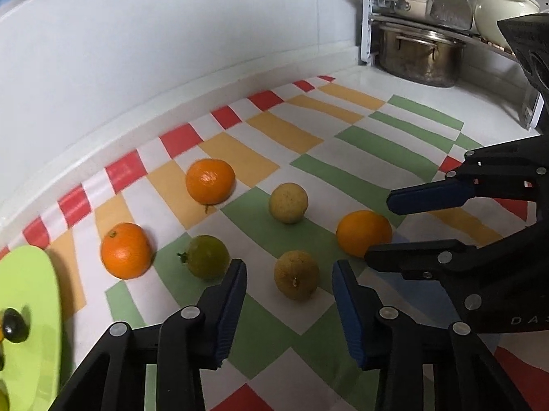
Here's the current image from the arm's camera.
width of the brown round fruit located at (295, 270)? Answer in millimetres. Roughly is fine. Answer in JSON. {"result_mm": 25}
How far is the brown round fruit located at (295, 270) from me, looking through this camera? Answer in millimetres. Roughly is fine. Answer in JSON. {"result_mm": 130}
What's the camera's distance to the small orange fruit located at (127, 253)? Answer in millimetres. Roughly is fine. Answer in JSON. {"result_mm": 139}
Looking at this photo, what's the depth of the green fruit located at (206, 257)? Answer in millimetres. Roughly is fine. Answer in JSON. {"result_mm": 142}
